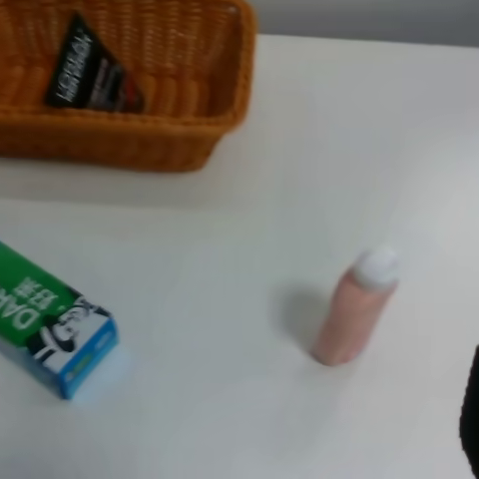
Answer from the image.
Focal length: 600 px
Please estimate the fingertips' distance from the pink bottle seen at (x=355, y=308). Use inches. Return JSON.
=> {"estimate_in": 11}
